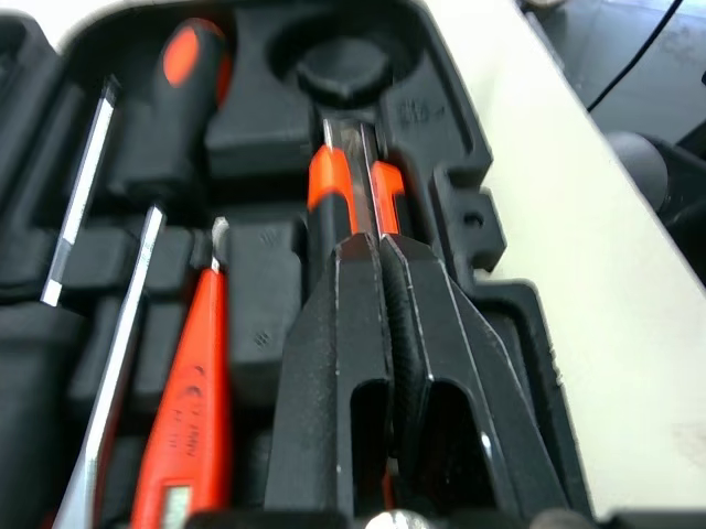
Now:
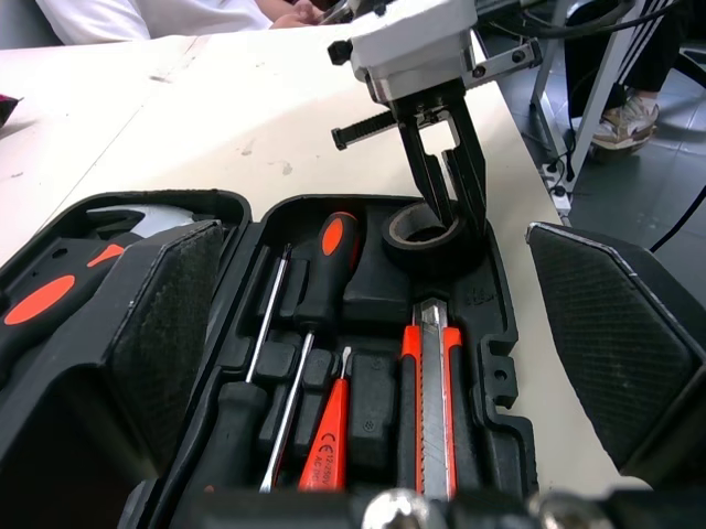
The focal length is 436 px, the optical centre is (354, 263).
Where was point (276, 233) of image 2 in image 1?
[92, 69]
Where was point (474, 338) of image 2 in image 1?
[423, 173]
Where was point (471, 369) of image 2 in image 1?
[424, 220]
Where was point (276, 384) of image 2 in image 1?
[96, 298]
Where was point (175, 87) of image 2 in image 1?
out of view
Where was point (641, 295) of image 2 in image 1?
on the gripper
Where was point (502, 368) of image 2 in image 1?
[475, 208]
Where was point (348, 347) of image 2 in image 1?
[219, 218]
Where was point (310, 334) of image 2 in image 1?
[155, 208]
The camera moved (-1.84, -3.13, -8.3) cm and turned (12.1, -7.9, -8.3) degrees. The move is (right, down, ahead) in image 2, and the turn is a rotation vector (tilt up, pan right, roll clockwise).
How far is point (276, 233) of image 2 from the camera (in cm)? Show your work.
Match in image 1: (92, 69)
Lens distortion: small
Corrected for the turn = (92, 69) rotated by (-12.1, 7.9, 8.3) degrees = (203, 153)
Shift in y = 153 - 233 = -80 px
Pixels from centre = 153 - 263 = -110 px
Depth = (focal length * move down - pixels from centre * move ahead) / shift = (436 * (-3.13) - (-110) * (-8.3)) / (-80) = (-1364.68 - 913) / (-80) = -2277.68 / (-80) = 28.5 cm
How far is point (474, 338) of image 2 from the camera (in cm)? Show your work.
Match in image 1: (423, 173)
Lens distortion: small
Corrected for the turn = (423, 173) rotated by (-12.1, 7.9, 8.3) degrees = (490, 280)
Shift in y = 280 - 338 = -58 px
Pixels from centre = 280 - 263 = 17 px
Depth = (focal length * move down - pixels from centre * move ahead) / shift = (436 * (-3.13) - 17 * (-8.3)) / (-58) = (-1364.68 - (-141.1)) / (-58) = -1223.58 / (-58) = 21.1 cm
